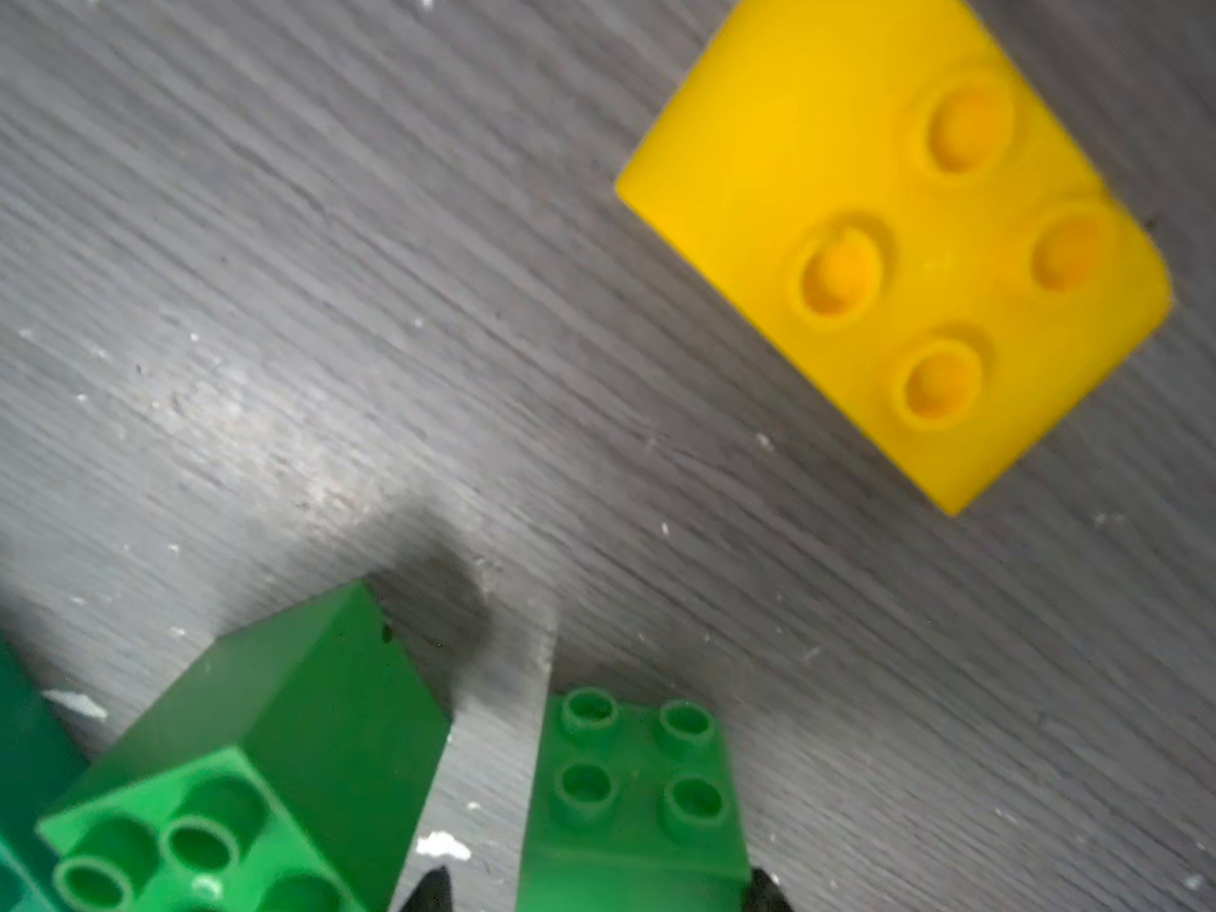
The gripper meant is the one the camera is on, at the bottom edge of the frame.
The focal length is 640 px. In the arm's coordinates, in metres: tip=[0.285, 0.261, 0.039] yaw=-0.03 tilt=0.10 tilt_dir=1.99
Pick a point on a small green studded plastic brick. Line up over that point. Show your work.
Small green studded plastic brick: pixel (621, 878)
Going straight down, the gripper lands at: (613, 899)
Offset right in the picture ≈ 0.001 m
Offset up in the picture ≈ 0.010 m
Picture right, in the arm's axes = (cos(yaw), sin(yaw)) = (cos(-0.03), sin(-0.03)) = (1.000, -0.030)
Picture up, in the arm's axes = (-sin(yaw), cos(yaw)) = (0.030, 1.000)
Move = offset right × picture right + offset up × picture up = 0.001 × (1.000, -0.030) + 0.010 × (0.030, 1.000) = (0.001, 0.010) m
New position = tip + move = (0.285, 0.261) + (0.001, 0.010) = (0.286, 0.271) m
Length of the move = √(0.001² + 0.010²) = 0.010 m
Lined up already (within 0.02 m)? 0.010 < 0.02, so yes
